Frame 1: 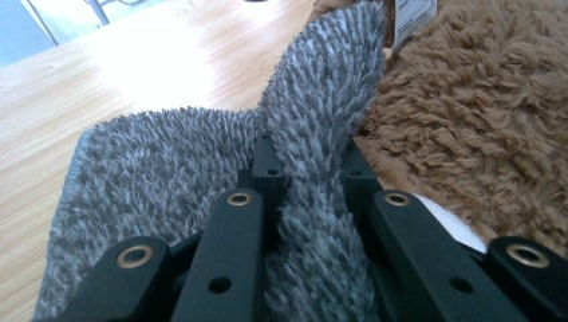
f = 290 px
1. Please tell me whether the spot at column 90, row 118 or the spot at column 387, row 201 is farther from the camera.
spot at column 90, row 118
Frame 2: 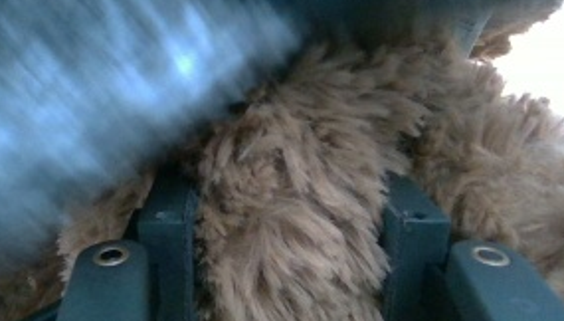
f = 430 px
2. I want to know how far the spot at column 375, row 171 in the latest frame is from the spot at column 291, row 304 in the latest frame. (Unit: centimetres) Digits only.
3.0
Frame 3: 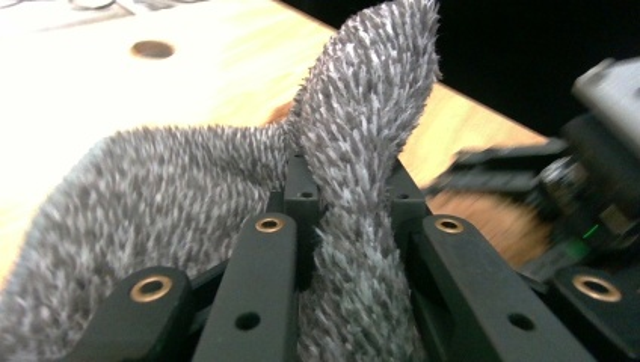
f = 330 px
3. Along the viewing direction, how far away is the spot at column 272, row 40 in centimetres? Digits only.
45.4
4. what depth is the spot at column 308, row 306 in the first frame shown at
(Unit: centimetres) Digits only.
7.1
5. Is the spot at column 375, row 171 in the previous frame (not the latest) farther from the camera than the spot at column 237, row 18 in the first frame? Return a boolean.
false
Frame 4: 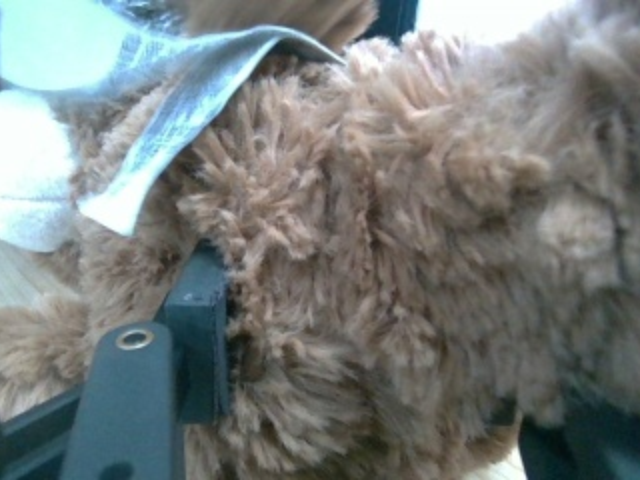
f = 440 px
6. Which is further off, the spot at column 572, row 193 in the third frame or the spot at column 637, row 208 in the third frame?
spot at column 572, row 193 in the third frame
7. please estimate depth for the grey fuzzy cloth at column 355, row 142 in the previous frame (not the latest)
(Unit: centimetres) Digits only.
9.0
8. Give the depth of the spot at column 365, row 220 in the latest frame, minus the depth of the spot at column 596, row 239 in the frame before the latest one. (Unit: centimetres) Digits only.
-6.5
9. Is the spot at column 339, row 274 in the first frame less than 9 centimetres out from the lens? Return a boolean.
true
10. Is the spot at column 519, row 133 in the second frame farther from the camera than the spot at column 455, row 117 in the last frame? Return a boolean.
true
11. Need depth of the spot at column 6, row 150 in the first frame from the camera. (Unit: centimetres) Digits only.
24.6
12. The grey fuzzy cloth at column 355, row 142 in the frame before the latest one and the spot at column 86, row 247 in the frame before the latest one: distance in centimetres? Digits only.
10.6
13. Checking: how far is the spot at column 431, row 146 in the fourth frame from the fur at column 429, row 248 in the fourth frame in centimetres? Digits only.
1.7
